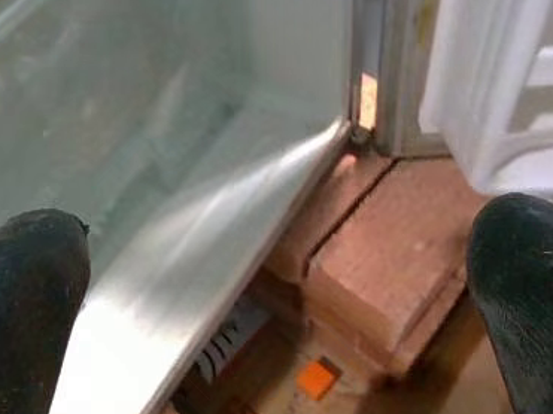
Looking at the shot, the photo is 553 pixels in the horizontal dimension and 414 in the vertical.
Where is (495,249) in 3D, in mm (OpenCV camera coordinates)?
(33, 7, 94)

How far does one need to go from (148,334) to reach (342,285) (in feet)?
0.531

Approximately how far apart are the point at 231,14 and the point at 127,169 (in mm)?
139

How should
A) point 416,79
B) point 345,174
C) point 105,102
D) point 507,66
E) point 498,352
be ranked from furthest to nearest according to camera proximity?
point 345,174 → point 416,79 → point 105,102 → point 507,66 → point 498,352

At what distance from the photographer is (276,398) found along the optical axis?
62.4 cm

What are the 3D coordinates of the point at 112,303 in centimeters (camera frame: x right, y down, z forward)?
(-11.8, 6.9, 42.5)

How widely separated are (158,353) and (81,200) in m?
0.117

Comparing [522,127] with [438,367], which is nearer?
[522,127]

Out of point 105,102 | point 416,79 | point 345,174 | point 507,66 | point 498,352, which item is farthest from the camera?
point 345,174

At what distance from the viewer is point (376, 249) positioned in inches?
19.79

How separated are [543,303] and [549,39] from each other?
0.890ft

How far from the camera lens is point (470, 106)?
38.5 centimetres

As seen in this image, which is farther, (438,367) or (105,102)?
(438,367)

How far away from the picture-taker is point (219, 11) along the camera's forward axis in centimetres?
43.2

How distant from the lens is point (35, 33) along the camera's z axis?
29.0cm

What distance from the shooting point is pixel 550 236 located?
3.30 inches

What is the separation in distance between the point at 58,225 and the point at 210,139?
41.2cm

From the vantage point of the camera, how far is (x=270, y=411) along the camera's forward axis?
618mm

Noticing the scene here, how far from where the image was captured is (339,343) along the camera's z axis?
584 mm

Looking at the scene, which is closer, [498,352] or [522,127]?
[498,352]

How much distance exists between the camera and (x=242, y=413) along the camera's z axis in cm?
61.7

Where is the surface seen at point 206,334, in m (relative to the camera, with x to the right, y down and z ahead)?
(-0.050, 0.091, 0.425)

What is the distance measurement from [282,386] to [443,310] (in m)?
0.188
